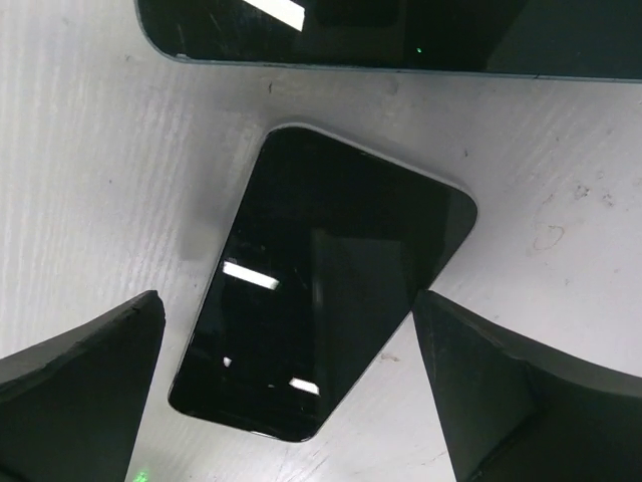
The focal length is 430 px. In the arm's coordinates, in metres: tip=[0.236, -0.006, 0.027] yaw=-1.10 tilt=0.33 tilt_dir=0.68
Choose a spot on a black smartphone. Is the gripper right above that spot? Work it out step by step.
Black smartphone: at (350, 230)
Spot straight below the gripper: (292, 274)
Offset right in the picture ≈ 0.021 m
Offset up in the picture ≈ 0.019 m
Picture right, in the arm's axes = (cos(yaw), sin(yaw)) = (cos(-1.10), sin(-1.10)) = (0.454, -0.891)
Picture up, in the arm's axes = (-sin(yaw), cos(yaw)) = (0.891, 0.454)
Move = offset right × picture right + offset up × picture up = 0.021 × (0.454, -0.891) + 0.019 × (0.891, 0.454) = (0.026, -0.010) m
Target = tip + move = (0.236, -0.006) + (0.026, -0.010) = (0.262, -0.016) m
Length of the move = √(0.026² + (-0.010)²) = 0.028 m
Lined up (within 0.02 m)? 0.028 ≥ 0.02, so no
